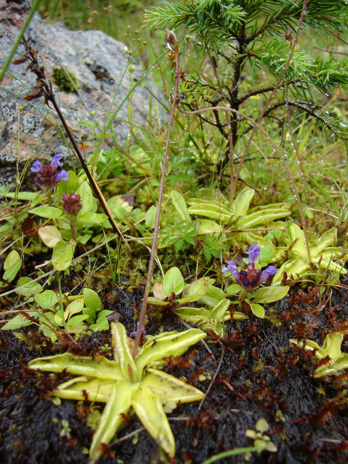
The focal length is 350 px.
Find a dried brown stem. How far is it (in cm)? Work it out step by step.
Location: (153, 253)
Opposite edges: (134, 355), (174, 35)
Span in pixels = sqrt((174 - 134)^2 + (355 - 35)^2) = 322 px
Physical span ≈ 13.8 cm
Depth = focal length * physical span / span in pixels = 350 * 13.8 / 322 = 15.0 cm
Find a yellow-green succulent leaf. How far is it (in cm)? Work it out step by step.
Location: (79, 365)
Opposite edges: (30, 361), (121, 371)
Span in pixels = sqrt((121 - 30)^2 + (371 - 361)^2) = 92 px
Physical span ≈ 4.0 cm
Depth = focal length * physical span / span in pixels = 350 * 4.0 / 92 = 15.2 cm
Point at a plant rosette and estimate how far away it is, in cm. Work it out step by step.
Location: (128, 384)
Opposite edges: (30, 368), (201, 392)
Span in pixels = sqrt((201 - 30)^2 + (392 - 368)^2) = 173 px
Physical span ≈ 7.3 cm
Depth = focal length * physical span / span in pixels = 350 * 7.3 / 173 = 14.8 cm
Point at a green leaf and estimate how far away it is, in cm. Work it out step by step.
Location: (167, 346)
Opposite edges: (135, 360), (202, 331)
Span in pixels = sqrt((202 - 135)^2 + (360 - 331)^2) = 73 px
Physical span ≈ 3.3 cm
Depth = focal length * physical span / span in pixels = 350 * 3.3 / 73 = 15.8 cm
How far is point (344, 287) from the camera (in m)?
0.193
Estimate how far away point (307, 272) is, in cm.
19.5
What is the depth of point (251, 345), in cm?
16.9
